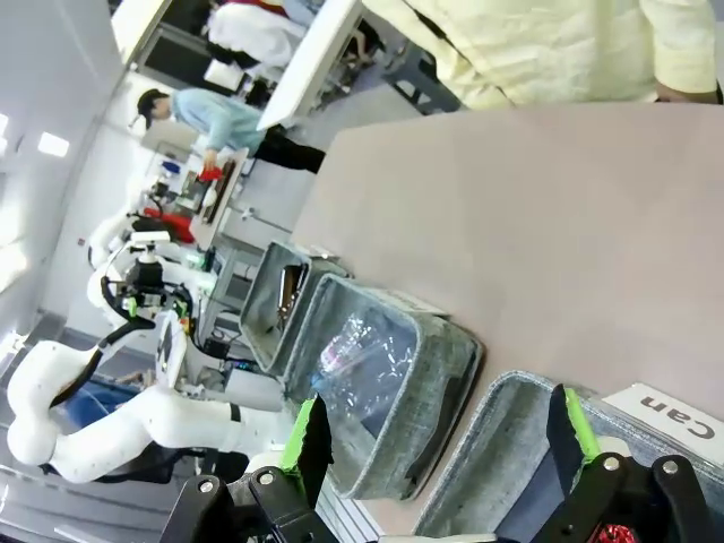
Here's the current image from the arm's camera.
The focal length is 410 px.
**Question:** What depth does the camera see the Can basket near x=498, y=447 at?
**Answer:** 35.1cm

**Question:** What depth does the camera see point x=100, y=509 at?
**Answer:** 253.8cm

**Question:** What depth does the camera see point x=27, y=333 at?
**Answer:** 385.4cm

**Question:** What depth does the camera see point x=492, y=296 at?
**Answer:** 45.3cm

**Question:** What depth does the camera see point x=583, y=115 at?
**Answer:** 40.6cm

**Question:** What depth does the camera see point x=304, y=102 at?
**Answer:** 162.3cm

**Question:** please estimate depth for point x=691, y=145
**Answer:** 28.3cm

